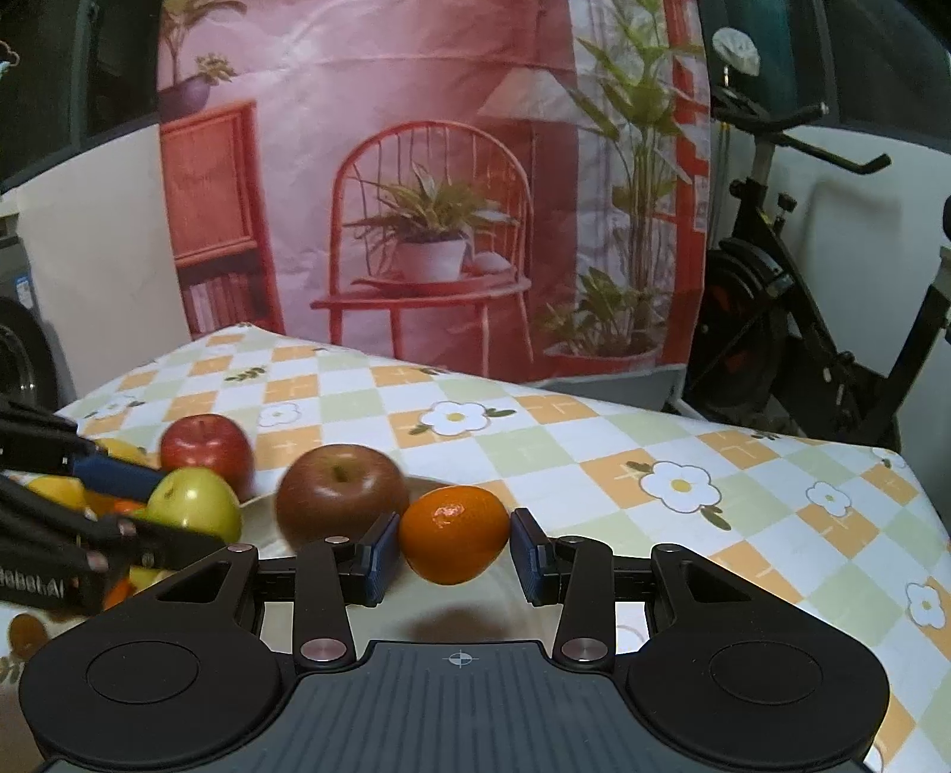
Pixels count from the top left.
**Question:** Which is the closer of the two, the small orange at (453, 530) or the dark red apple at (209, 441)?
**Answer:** Looks like the small orange.

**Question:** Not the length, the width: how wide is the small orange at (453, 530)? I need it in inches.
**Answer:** About 1.4 in.

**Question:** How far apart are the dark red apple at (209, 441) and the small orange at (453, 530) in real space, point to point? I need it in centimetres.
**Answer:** My estimate is 17.6 cm.

